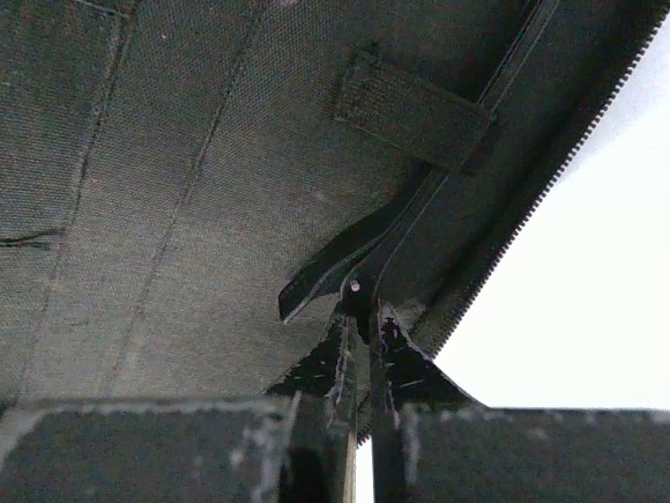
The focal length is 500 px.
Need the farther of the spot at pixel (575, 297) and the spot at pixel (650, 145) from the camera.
spot at pixel (575, 297)
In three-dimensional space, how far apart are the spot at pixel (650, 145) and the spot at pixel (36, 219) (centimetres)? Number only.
17.4
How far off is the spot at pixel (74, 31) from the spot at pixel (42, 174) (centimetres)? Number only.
3.4
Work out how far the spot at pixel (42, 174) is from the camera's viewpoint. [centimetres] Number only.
11.5
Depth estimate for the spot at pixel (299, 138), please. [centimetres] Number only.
12.7
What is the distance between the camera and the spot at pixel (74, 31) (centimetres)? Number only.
9.9
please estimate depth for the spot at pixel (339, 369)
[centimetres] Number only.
8.7
